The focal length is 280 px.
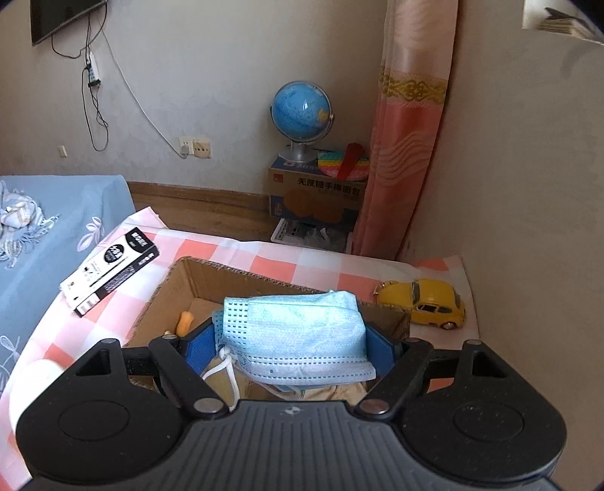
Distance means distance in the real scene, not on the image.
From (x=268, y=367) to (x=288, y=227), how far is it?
961 millimetres

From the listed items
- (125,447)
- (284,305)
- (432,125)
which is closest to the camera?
(125,447)

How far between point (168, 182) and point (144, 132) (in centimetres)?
30.7

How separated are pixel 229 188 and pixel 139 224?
2.954 ft

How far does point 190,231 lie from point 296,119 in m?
0.72

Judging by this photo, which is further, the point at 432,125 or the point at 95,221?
the point at 95,221

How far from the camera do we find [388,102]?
0.53 m

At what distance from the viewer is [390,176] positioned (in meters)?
0.65

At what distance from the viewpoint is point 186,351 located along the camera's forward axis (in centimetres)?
9.2

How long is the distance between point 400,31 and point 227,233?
40.56 inches

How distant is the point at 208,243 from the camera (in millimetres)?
382

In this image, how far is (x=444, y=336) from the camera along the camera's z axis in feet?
0.94

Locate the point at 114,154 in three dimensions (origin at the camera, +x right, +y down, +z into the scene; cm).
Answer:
(-101.6, -58.6, 126.5)

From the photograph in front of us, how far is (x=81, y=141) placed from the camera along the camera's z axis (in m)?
1.21

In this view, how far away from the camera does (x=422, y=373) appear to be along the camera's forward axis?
72 millimetres

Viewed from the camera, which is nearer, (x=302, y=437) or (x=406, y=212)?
(x=302, y=437)

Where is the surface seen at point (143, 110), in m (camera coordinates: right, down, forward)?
(-0.717, -0.701, 1.054)

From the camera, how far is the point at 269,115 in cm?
100.5

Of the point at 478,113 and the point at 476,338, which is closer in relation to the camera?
the point at 476,338

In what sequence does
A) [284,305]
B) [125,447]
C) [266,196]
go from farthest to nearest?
[266,196]
[284,305]
[125,447]

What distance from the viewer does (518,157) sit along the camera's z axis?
243 millimetres

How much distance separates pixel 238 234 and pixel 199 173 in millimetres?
381

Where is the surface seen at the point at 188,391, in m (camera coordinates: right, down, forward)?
(-0.026, 0.033, 0.060)
